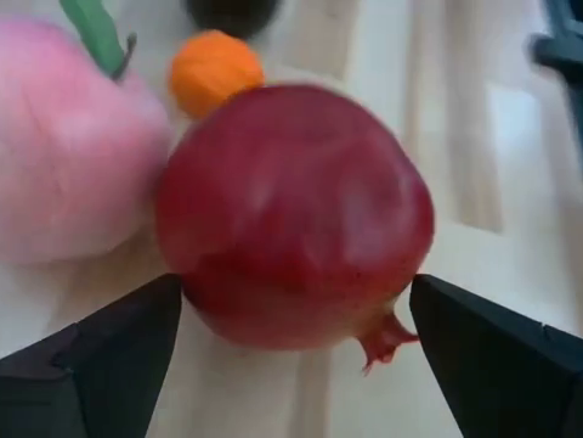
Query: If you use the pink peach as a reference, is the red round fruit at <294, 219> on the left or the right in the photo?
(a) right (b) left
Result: a
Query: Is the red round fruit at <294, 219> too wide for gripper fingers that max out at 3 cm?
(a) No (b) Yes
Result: b
